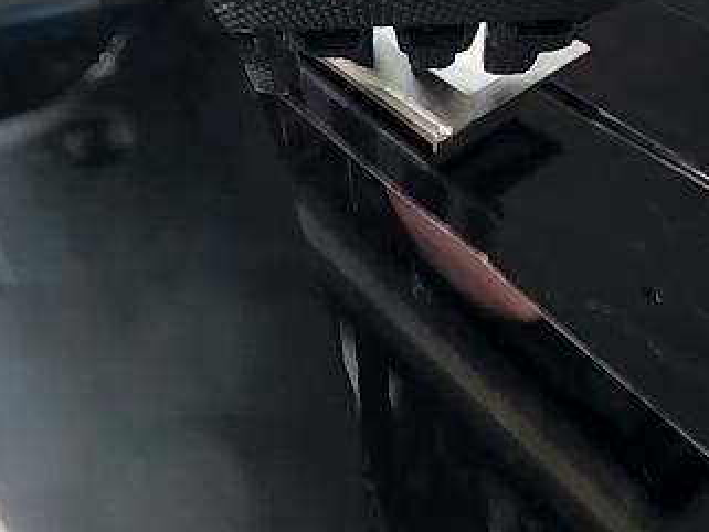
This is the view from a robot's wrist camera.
Depth of the spot at column 343, row 409 from the viewer? Answer in a sentence.
Answer: The depth at the spot at column 343, row 409 is 7.2 centimetres.
Depth of the spot at column 182, row 530 from the viewer? Answer in a sentence.
Answer: The depth at the spot at column 182, row 530 is 6.2 centimetres.
Depth of the spot at column 316, row 486 from the viewer? Answer in a sentence.
Answer: The depth at the spot at column 316, row 486 is 6.9 centimetres.
Depth of the spot at column 263, row 299 from the viewer? Answer in a sentence.
Answer: The depth at the spot at column 263, row 299 is 6.2 centimetres.
